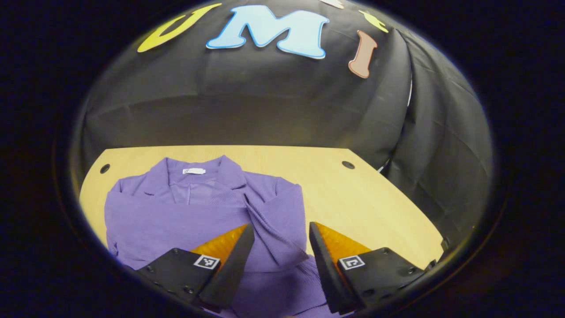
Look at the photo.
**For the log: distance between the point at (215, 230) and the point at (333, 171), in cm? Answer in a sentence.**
The 3D distance between the point at (215, 230) and the point at (333, 171) comes to 39.1 cm.

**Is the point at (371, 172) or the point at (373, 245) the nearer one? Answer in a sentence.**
Measured from the camera, the closer of the point at (371, 172) and the point at (373, 245) is the point at (373, 245).

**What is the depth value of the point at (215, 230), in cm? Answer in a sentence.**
The z-distance from the camera to the point at (215, 230) is 17.2 cm.

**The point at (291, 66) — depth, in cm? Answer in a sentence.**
From the viewpoint of this photo, the point at (291, 66) is 35.3 cm away.

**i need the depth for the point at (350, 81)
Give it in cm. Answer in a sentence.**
The point at (350, 81) is at a depth of 42.8 cm.

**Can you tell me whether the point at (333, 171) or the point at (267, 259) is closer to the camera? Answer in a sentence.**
Of the point at (333, 171) and the point at (267, 259), the lower depth value goes to the point at (267, 259).

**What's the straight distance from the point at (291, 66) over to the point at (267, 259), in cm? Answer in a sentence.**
The actual distance between the point at (291, 66) and the point at (267, 259) is close to 54.0 cm.

